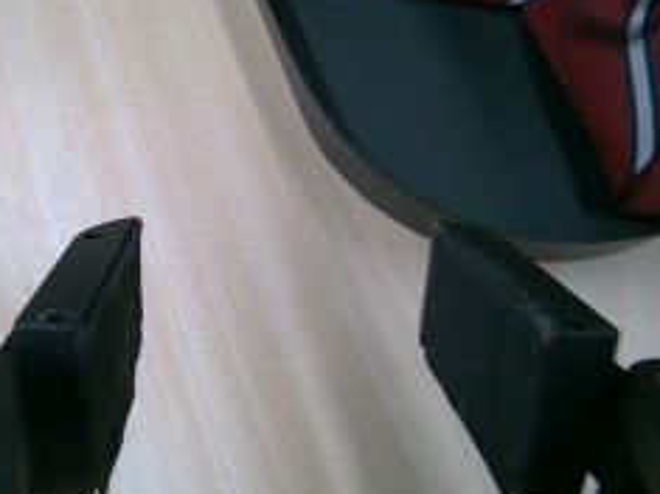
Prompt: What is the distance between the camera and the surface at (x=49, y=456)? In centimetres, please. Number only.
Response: 7.0

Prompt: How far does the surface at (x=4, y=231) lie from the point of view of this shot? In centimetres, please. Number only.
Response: 18.9

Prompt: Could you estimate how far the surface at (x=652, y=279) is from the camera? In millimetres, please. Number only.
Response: 197

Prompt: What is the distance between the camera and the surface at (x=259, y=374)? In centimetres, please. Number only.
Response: 18.4

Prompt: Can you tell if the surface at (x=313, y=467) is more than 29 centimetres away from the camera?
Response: no

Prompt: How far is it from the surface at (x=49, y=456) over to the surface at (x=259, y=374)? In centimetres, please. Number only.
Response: 11.6

